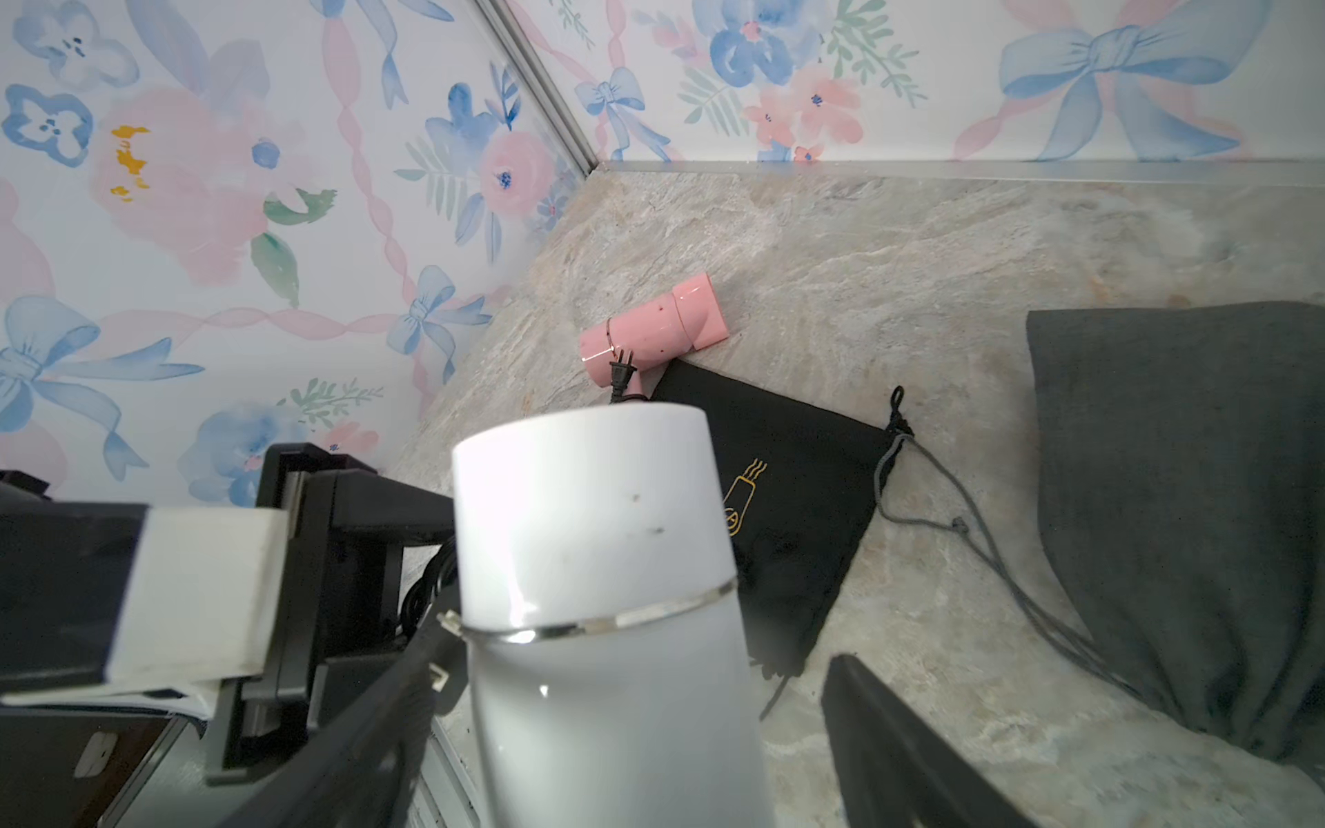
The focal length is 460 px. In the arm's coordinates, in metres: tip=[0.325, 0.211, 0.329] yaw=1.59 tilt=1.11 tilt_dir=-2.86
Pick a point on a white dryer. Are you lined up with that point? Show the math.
White dryer: at (587, 515)
Where the gripper would land, going straight down: (840, 726)
Gap right in the picture ~ 0.004 m
Gap up in the picture ~ 0.022 m
Picture right, in the arm's axes = (cos(yaw), sin(yaw)) = (cos(1.59), sin(1.59)) = (-0.019, 1.000)
Picture up, in the arm's axes = (-sin(yaw), cos(yaw)) = (-1.000, -0.019)
Move = gap right * picture right + gap up * picture up = 0.004 * (-0.019, 1.000) + 0.022 * (-1.000, -0.019) = (-0.022, 0.004) m
New position = tip + move = (0.325, 0.211) + (-0.022, 0.004) = (0.303, 0.215) m
Length of the move = sqrt((-0.022)**2 + 0.004**2) = 0.022 m
Lined up (within 0.02 m)? 0.022 >= 0.02, so no
